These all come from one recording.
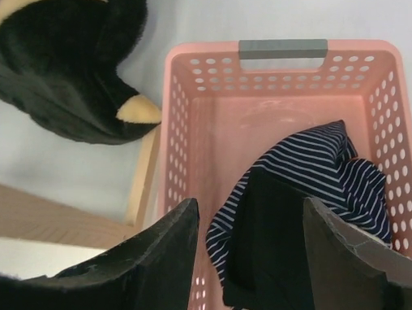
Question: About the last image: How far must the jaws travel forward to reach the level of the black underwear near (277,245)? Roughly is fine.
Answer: 3 cm.

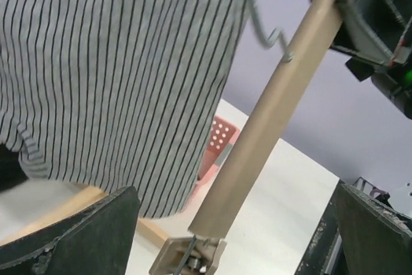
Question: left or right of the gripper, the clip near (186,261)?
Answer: Left.

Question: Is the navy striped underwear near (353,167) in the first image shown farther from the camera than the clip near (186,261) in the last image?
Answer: Yes.

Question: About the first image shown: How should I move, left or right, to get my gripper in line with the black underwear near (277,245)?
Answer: Right.

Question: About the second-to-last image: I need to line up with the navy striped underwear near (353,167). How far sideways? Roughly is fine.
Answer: Right: 10 cm.

